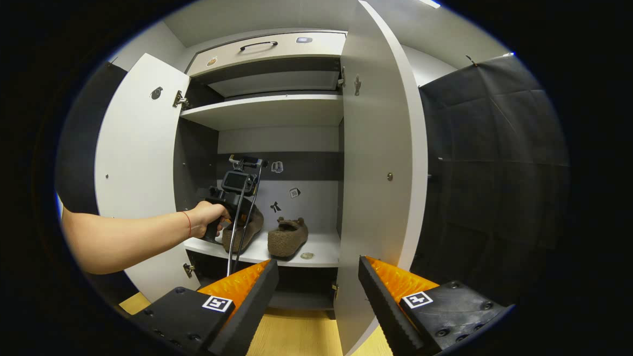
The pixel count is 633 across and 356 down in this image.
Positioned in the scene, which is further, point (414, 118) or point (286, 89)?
point (286, 89)

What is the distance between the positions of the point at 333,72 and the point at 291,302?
832 millimetres

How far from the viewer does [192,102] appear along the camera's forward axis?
1.322ft

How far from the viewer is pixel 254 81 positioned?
0.51 m

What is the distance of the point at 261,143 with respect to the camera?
0.66 meters

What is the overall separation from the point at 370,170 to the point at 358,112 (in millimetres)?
115

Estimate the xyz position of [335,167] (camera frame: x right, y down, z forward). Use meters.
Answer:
(0.075, -0.048, 0.662)

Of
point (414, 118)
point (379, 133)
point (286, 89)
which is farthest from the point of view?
point (286, 89)

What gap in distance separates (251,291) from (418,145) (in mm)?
158

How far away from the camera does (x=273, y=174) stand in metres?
0.67

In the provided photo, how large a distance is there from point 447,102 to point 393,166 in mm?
1105

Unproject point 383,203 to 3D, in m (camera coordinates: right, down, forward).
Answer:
(0.064, 0.028, 0.154)

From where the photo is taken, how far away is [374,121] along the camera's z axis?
0.580 ft

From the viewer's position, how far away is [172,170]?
0.36 metres

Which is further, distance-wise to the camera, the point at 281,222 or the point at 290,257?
the point at 281,222

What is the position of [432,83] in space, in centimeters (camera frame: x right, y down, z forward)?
(82.5, -77.2, 83.9)

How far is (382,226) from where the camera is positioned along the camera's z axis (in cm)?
15.1

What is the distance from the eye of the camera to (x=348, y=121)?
0.32 m

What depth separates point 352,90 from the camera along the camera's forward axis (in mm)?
266

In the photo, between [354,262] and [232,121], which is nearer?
[354,262]

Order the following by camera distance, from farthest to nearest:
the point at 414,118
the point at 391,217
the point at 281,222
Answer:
the point at 281,222, the point at 391,217, the point at 414,118

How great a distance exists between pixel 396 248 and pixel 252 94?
0.76 metres
